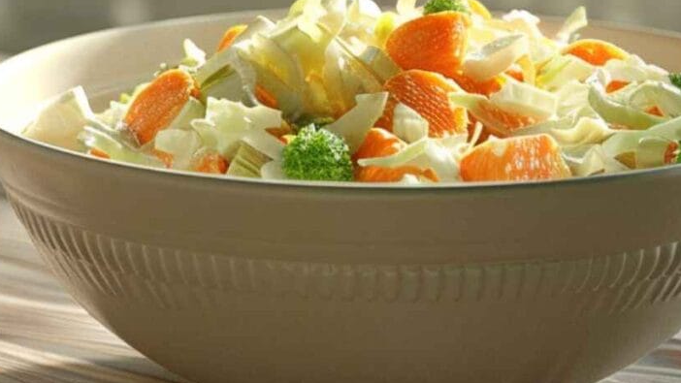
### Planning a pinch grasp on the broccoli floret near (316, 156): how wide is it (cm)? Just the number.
2.0

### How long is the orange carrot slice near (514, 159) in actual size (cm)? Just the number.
2.9

